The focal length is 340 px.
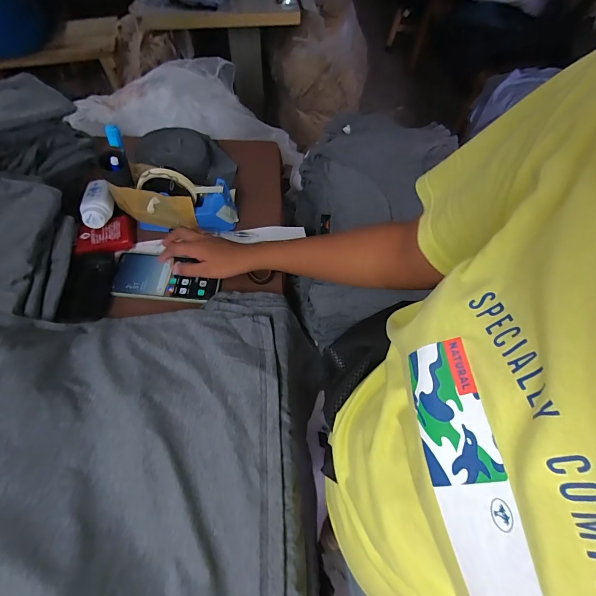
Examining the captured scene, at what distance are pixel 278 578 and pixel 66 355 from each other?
1.217 feet

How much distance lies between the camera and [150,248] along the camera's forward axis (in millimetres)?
559

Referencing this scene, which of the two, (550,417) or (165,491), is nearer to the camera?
(550,417)

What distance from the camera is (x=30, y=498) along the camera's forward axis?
1.187 feet

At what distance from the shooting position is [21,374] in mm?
400

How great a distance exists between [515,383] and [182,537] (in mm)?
384

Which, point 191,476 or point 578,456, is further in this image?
point 191,476

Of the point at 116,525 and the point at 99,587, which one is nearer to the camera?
the point at 99,587

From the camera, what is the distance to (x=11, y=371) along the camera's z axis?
15.56 inches

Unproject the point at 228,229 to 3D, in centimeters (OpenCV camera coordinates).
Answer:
(-11.8, -11.7, 57.2)

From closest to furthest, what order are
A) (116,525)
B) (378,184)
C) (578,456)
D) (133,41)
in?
(578,456) → (116,525) → (378,184) → (133,41)

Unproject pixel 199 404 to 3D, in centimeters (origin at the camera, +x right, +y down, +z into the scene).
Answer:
(-12.7, 13.8, 43.6)

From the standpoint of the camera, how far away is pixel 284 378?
0.469 metres

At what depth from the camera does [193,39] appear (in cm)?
124.5

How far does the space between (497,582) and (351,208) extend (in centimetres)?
58.6

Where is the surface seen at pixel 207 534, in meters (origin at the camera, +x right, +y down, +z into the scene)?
(-0.102, 0.268, 0.381)

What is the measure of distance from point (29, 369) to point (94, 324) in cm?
9.4

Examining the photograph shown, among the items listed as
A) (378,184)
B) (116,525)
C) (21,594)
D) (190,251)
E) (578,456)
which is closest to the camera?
(578,456)

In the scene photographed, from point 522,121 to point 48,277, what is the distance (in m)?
0.595

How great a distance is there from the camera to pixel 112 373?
44.0 cm

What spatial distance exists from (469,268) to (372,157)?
0.547 m

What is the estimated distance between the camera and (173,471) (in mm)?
396

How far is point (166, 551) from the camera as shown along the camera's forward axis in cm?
37.2
